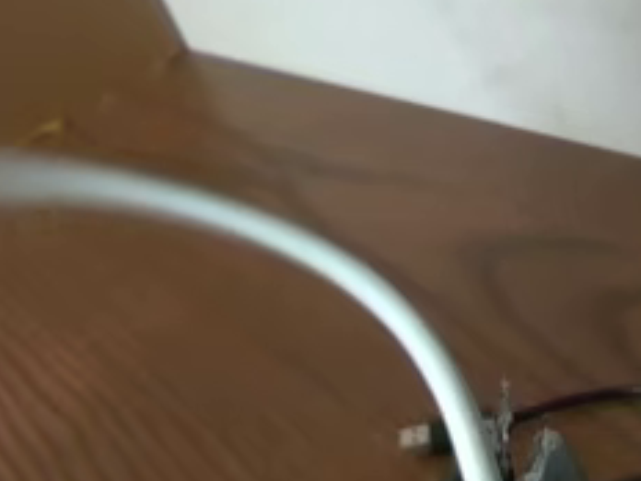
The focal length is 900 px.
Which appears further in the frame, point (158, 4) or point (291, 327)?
point (158, 4)

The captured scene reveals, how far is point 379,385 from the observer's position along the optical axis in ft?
1.38

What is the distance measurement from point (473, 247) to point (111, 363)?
0.687ft

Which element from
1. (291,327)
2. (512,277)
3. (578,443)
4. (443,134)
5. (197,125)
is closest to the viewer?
(578,443)

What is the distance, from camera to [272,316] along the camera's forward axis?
1.642 ft

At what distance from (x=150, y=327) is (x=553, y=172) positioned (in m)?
0.25

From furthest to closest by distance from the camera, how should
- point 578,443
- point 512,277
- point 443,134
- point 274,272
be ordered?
point 443,134 → point 274,272 → point 512,277 → point 578,443

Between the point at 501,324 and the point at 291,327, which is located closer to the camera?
the point at 501,324

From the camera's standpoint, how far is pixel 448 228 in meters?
0.50

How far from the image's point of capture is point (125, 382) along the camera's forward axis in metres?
0.51

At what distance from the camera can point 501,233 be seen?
0.47 m

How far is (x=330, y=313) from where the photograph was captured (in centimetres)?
47.9

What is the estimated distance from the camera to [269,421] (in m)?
0.43

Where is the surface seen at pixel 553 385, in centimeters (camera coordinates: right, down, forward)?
(10.0, 6.2, 37.5)

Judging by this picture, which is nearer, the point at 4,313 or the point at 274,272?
the point at 274,272

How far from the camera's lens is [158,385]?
491 mm

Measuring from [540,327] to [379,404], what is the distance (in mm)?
81

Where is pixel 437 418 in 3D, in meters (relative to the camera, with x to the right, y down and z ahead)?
(0.052, 0.077, 0.389)

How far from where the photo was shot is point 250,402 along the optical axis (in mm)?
450

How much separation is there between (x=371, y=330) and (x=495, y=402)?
0.09 m

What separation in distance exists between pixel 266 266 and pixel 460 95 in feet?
0.56

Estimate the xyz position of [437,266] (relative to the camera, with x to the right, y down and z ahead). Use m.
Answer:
(0.063, 0.014, 0.474)

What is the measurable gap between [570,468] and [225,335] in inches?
16.69
